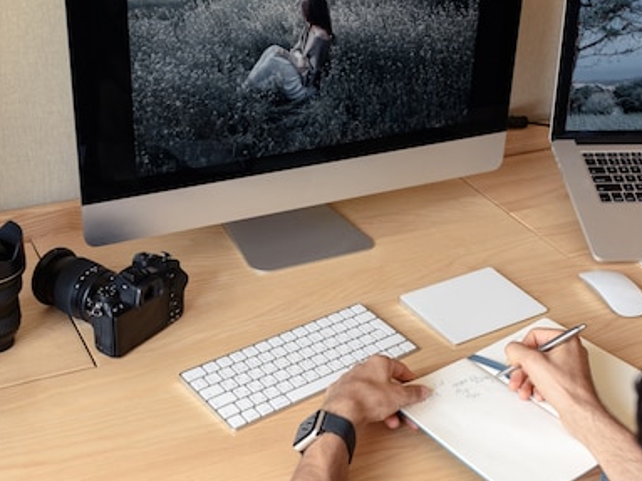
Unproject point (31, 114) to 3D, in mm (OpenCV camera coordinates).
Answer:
(-395, -171, 1335)

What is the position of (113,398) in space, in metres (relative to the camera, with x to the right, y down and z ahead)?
(-0.23, 0.17, 1.08)

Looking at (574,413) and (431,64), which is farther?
(431,64)

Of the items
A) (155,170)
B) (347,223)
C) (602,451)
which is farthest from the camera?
(347,223)

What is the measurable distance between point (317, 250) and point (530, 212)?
1.19ft

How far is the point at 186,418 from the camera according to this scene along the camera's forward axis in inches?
41.6

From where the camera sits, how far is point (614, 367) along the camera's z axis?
1171 mm

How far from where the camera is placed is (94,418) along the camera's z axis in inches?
41.2

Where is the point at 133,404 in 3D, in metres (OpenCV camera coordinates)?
(-0.21, 0.18, 1.07)

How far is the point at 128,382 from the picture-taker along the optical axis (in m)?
1.11

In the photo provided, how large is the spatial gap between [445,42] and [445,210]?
0.28 m

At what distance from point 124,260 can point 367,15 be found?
45 cm

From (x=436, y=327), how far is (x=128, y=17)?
1.71ft

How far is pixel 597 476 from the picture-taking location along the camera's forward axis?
104 cm

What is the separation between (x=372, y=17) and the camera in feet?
4.21

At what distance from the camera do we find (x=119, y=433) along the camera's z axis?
3.38 ft

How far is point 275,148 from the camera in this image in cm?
129

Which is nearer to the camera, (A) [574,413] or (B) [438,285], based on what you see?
(A) [574,413]

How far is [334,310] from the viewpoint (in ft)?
4.13

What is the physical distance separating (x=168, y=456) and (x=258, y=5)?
55 centimetres

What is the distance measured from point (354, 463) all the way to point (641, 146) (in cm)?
81

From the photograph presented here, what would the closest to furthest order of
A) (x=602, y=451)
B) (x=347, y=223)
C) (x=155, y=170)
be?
(x=602, y=451)
(x=155, y=170)
(x=347, y=223)
